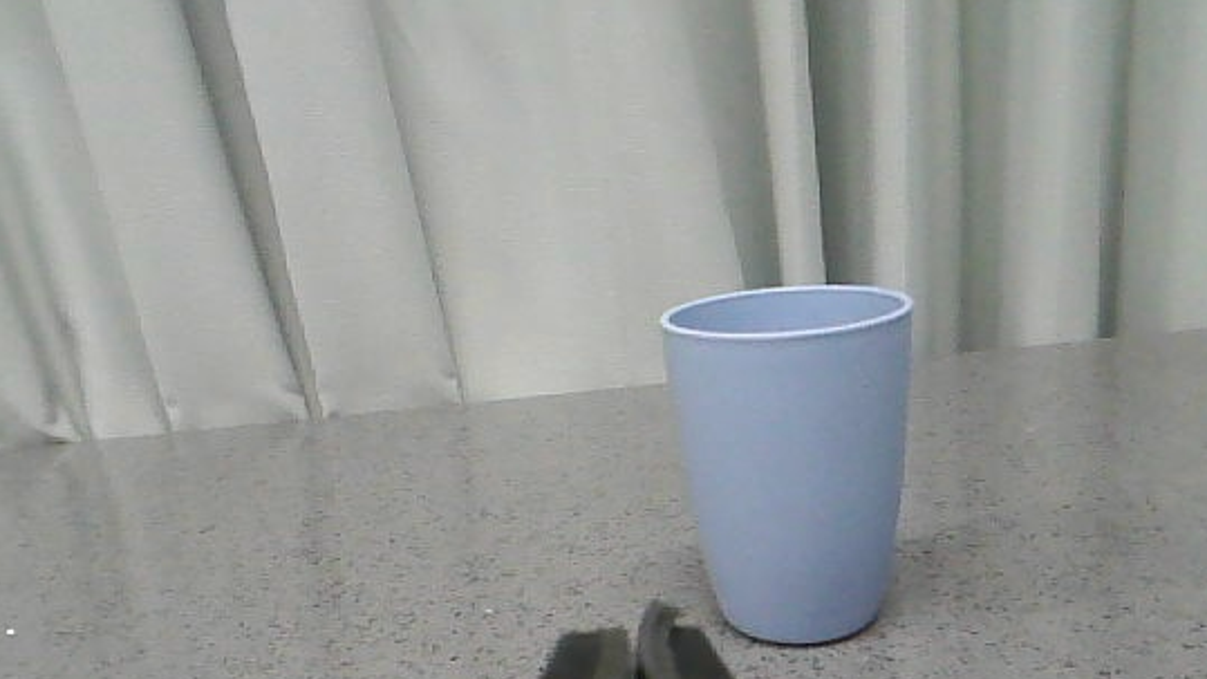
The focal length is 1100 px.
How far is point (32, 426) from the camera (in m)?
0.689
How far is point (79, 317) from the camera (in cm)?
66.8
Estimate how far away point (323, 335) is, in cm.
67.1
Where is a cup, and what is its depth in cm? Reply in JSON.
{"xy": [789, 377], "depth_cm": 31.2}
